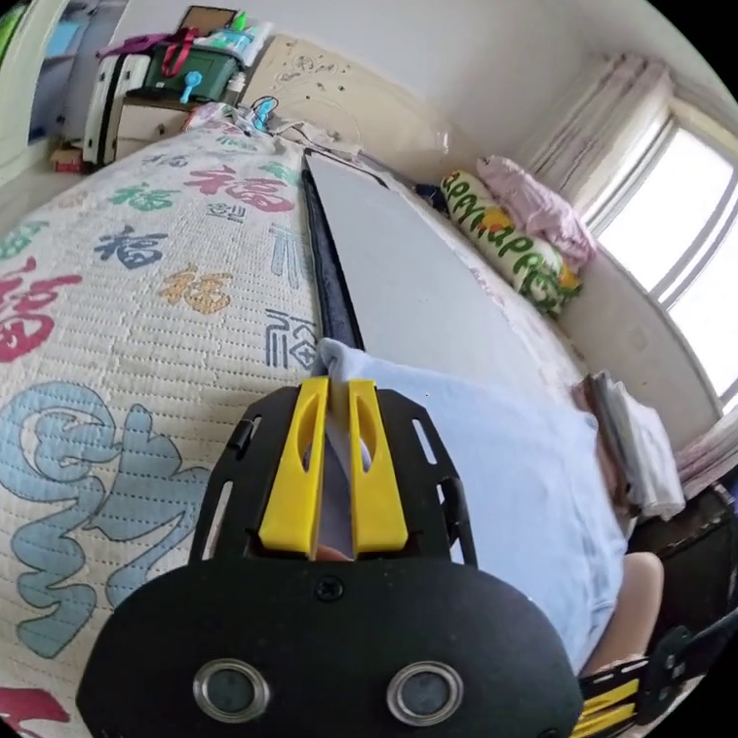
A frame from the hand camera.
1. Give me the range from the camera to pixel (387, 178). Answer in mm.
approximately 1679 millimetres
2. Taking pixel (463, 257) as the reference, how far behind it is pixel (523, 168) in depth? Answer in mm.
approximately 772 millimetres
3. Depth to pixel (531, 211), please. Answer in mm.
approximately 1353 millimetres
4. Is pixel (201, 367) at less than 300 millimetres from the camera? True or false?
true
5. Checking: how far is pixel (139, 398) from my camera right now? Answer in mm.
approximately 176 millimetres
